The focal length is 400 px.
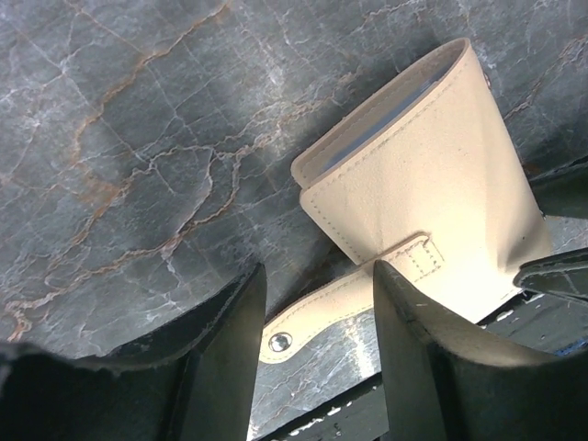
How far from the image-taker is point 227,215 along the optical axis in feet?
0.461

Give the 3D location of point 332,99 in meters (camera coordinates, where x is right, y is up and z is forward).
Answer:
(0.013, 0.041, 0.136)

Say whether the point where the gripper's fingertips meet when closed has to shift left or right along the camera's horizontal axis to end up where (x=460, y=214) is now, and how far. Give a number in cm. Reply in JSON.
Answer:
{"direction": "right", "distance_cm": 5.2}

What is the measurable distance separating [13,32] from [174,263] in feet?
0.255

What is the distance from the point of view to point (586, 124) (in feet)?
0.587

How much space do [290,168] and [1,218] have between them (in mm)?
88

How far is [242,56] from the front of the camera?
0.122 m

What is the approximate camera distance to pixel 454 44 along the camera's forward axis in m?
0.127

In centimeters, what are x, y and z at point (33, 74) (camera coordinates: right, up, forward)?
(-6.8, 3.8, 10.9)

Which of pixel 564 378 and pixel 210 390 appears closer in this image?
pixel 564 378

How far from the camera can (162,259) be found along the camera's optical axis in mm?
139

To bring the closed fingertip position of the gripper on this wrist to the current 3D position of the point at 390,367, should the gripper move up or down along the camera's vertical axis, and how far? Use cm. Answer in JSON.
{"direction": "down", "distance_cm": 2.1}

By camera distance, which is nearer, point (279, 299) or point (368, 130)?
point (368, 130)

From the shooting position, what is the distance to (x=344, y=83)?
0.135m

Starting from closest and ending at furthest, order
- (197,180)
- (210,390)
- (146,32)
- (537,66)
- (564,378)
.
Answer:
(564,378) → (210,390) → (146,32) → (197,180) → (537,66)

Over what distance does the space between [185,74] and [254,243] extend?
6.1 centimetres

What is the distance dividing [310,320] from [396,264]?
0.043 m

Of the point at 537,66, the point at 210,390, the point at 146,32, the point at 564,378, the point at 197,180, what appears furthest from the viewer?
the point at 537,66

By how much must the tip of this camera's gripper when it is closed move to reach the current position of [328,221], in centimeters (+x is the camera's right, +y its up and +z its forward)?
(0.3, 1.9, -1.5)

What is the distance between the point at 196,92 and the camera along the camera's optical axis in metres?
0.122

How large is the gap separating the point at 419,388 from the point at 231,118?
95mm

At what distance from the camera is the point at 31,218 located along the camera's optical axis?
12.2 centimetres

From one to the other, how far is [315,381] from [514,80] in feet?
0.521

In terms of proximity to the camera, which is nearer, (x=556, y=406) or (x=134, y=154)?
(x=556, y=406)

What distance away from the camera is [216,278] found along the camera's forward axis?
5.85 inches

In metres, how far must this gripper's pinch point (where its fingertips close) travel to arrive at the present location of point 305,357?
0.052

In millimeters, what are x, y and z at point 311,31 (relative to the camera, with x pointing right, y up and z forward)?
(6, 60, 125)
